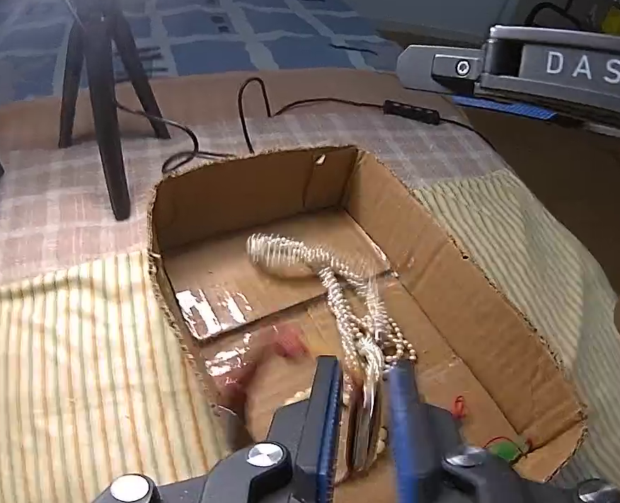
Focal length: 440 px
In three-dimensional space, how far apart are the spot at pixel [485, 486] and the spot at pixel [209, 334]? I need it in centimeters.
21.8
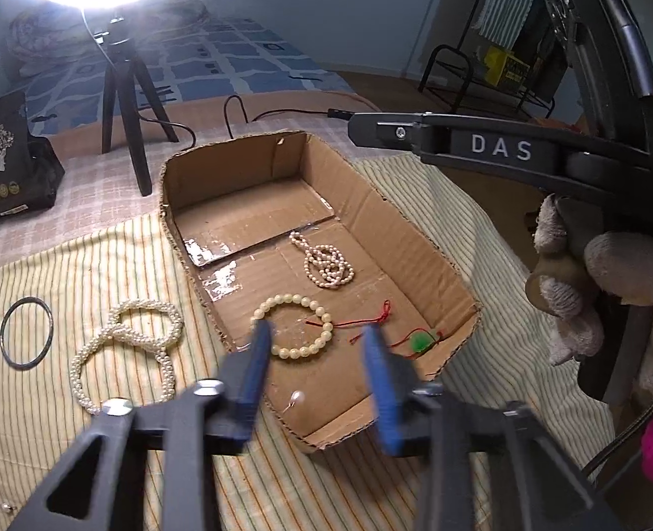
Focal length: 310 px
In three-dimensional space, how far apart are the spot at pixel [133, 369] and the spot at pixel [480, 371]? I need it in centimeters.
29.9
